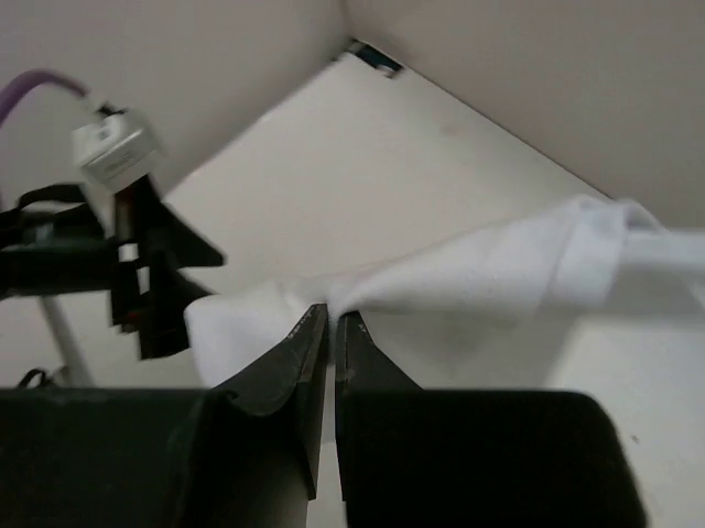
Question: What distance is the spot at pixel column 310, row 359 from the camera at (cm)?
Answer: About 9.7cm.

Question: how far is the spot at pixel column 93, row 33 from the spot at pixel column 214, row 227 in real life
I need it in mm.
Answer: Roughly 325mm.

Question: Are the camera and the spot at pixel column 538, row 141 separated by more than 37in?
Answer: Nope

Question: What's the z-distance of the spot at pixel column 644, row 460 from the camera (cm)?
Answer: Close to 43.1cm.

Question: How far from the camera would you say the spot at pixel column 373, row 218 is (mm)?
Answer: I'd estimate 644mm.

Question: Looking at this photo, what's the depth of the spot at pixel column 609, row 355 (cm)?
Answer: It's about 47.7cm away.

